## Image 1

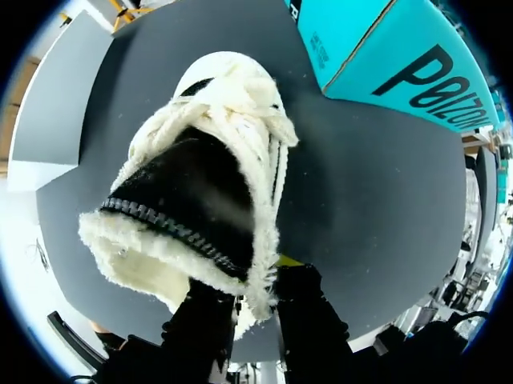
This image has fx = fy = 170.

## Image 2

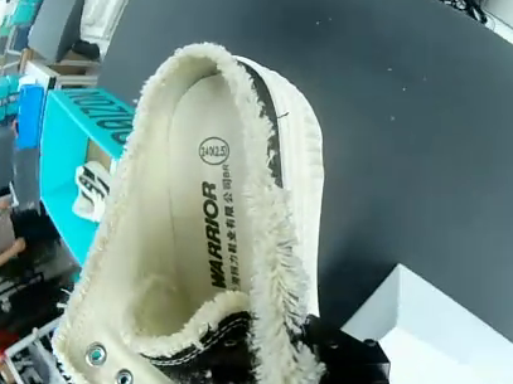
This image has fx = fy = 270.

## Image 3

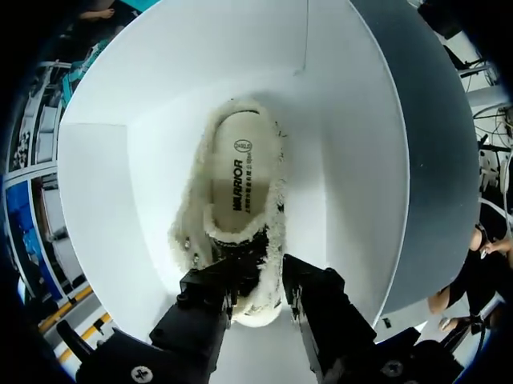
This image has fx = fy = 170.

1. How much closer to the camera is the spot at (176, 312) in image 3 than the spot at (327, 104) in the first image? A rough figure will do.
9 cm.
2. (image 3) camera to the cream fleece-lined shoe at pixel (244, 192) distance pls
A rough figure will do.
16 cm.
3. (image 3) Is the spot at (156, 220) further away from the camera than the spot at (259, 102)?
Yep.
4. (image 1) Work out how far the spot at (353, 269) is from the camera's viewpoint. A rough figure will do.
16 cm.
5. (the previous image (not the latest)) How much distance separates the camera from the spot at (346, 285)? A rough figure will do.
35 cm.
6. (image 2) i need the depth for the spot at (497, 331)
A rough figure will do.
24 cm.
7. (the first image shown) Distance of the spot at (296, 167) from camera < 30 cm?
Yep.
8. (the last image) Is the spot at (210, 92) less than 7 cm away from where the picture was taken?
Nope.
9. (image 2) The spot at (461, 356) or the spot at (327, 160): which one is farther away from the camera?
The spot at (327, 160).
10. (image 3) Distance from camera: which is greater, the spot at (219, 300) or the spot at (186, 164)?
The spot at (186, 164).
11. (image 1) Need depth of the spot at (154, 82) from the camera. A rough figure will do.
15 cm.
